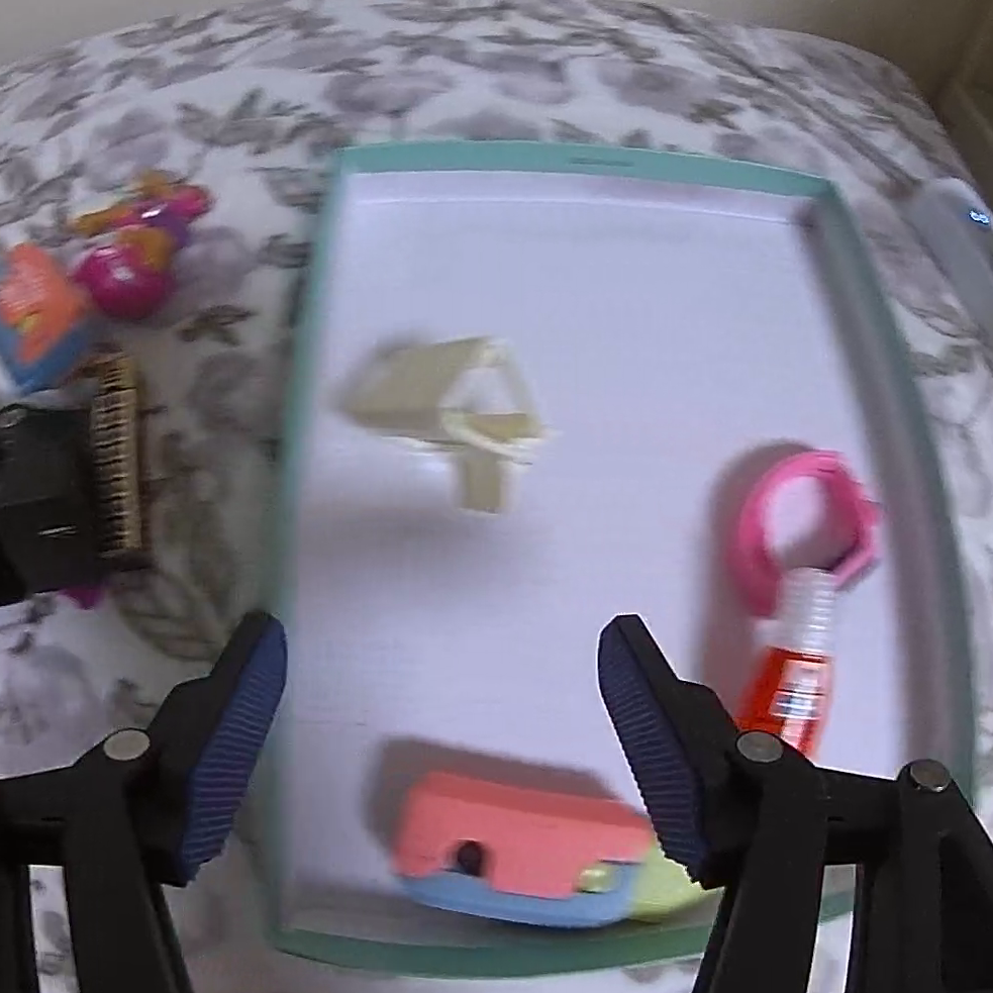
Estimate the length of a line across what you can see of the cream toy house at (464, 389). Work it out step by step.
Physical size ≈ 3.7 cm
Edges: (421, 448), (501, 342)
Size in the image = √((501 - 421)² + (448 - 342)²) = 133 px
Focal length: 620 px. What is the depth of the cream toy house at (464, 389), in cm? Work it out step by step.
Depth = focal length · physical size / size in the image = 620 · 3.7 / 133 = 17.2 cm
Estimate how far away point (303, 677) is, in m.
0.18
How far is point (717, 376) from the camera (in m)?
0.22
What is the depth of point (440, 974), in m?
0.12
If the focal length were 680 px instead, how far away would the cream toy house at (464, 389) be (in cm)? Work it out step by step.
Depth = focal length · physical size / size in the image = 680 · 3.7 / 133 = 18.9 cm
